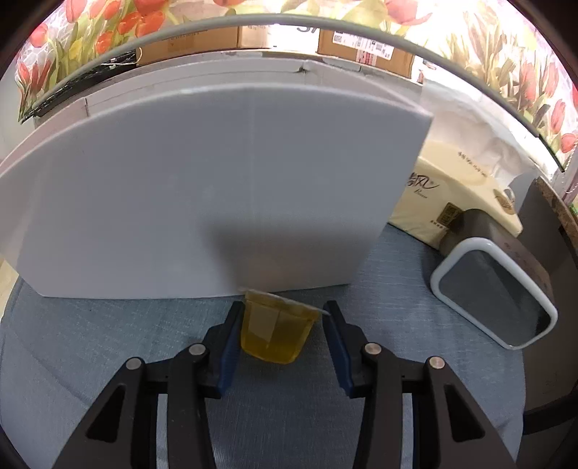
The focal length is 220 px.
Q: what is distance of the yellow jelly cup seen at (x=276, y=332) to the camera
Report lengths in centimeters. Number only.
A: 10.1
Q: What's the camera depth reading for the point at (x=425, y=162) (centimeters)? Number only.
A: 13.2
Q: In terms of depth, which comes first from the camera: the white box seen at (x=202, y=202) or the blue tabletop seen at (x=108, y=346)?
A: white box
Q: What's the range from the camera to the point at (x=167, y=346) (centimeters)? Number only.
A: 10.9
